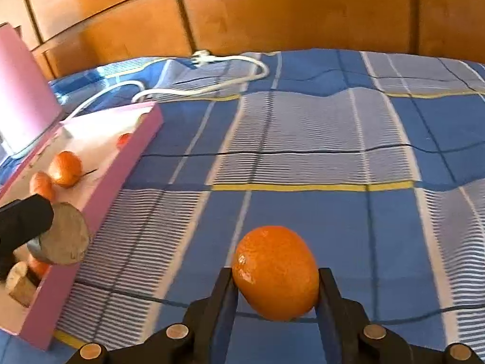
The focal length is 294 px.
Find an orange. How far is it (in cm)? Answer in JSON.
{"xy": [276, 279], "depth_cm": 9.9}
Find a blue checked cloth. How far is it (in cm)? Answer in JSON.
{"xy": [423, 169], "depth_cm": 21.9}
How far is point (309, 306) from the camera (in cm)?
10.1
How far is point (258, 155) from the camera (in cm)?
26.6
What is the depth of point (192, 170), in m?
0.266
